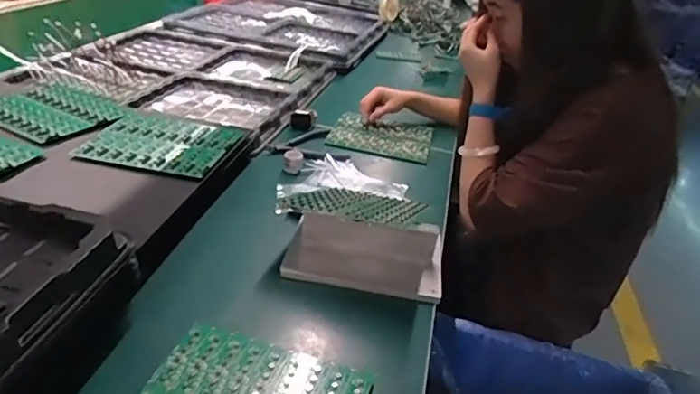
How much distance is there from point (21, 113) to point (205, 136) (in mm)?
296

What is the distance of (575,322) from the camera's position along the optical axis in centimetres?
89.4

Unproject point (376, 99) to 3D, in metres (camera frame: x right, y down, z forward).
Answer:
(0.055, -0.199, 1.053)

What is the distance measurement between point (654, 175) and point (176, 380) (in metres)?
0.84

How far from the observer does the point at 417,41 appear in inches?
70.13

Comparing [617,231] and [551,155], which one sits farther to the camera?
[617,231]

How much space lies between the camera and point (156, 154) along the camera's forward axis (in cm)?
74.2

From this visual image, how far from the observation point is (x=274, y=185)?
2.681 feet

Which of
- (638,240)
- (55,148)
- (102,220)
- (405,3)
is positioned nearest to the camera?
(102,220)

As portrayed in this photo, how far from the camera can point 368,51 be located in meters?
1.56

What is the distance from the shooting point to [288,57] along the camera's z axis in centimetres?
132.0

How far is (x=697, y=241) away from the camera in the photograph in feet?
7.10

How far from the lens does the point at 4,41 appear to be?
1.64 meters

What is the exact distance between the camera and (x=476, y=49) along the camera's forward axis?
0.80m

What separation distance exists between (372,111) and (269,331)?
1.944 feet

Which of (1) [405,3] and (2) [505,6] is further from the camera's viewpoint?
(1) [405,3]

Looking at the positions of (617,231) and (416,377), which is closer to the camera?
(416,377)

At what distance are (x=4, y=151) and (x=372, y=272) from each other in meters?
0.53

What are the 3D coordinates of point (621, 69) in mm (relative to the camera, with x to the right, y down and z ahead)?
(424, -200, 804)

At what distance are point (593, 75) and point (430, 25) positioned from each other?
1142 millimetres

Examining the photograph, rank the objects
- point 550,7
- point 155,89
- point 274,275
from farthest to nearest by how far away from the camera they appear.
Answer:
1. point 155,89
2. point 550,7
3. point 274,275

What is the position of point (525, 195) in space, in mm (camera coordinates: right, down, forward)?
(261, -2, 764)
